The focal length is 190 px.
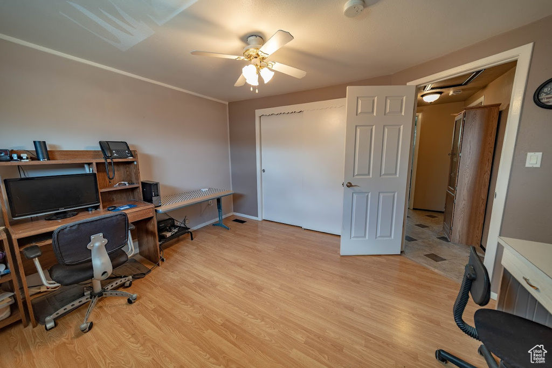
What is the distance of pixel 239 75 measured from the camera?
2.43 m

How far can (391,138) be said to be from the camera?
2.27 metres

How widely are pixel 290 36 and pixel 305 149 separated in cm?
206

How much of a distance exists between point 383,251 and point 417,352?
4.30ft

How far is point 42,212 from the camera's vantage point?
5.72 feet

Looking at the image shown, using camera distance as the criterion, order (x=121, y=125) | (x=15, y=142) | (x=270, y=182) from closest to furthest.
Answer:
(x=15, y=142)
(x=121, y=125)
(x=270, y=182)

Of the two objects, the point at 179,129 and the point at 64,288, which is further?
the point at 179,129

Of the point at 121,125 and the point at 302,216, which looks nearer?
the point at 121,125

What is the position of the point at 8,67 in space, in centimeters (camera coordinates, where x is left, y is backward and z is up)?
(236, -169, 102)

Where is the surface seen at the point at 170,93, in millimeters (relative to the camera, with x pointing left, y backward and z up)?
(1571, -2861, 1346)

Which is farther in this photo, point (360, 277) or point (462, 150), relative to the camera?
point (462, 150)

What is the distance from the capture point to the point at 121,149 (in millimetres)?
2195

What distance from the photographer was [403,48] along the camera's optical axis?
72.7 inches

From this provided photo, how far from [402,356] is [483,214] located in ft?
8.10

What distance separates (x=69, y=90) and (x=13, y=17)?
0.70 m

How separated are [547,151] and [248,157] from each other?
354 centimetres

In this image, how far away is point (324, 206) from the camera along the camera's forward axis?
10.6ft

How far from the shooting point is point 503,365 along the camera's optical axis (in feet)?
3.24

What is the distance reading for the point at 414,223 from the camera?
3617 mm

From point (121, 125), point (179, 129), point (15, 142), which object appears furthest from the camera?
point (179, 129)

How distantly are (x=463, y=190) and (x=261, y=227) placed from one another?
10.2 ft

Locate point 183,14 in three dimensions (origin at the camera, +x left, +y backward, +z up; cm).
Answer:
(66, -135, 119)

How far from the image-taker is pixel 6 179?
1.57 meters
